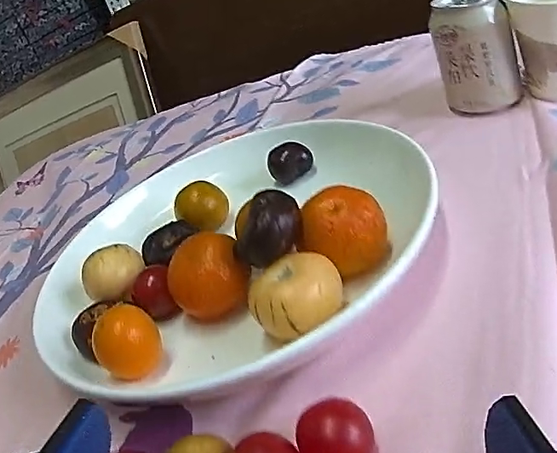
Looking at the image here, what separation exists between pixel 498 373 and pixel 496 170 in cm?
16.0

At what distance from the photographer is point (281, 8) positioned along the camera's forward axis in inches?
44.35

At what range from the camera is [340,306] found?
0.765 feet

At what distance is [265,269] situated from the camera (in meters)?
0.253

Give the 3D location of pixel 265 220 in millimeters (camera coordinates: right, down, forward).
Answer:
(-6, -3, 250)

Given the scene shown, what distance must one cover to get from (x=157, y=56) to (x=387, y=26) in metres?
0.557

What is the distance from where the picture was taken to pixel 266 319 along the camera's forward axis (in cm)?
22.9

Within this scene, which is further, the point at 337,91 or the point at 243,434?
the point at 337,91

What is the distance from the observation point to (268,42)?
117.0cm

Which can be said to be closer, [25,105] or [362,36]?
[362,36]

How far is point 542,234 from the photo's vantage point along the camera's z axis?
0.250 meters

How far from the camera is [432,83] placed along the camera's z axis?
46.4cm

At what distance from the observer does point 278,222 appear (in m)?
0.249

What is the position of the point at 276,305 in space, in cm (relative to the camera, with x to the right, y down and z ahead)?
(-0.1, 3.4, 22.6)

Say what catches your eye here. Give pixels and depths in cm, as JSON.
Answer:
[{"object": "drink can", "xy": [473, 52], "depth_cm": 35.7}, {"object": "white plate", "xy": [408, 167], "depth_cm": 30.6}, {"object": "paper cup", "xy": [550, 39], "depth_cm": 32.8}]

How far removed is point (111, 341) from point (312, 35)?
1.035 m

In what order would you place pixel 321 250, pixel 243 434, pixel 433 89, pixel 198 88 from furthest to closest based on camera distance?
1. pixel 198 88
2. pixel 433 89
3. pixel 321 250
4. pixel 243 434

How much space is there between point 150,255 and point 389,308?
0.155 metres
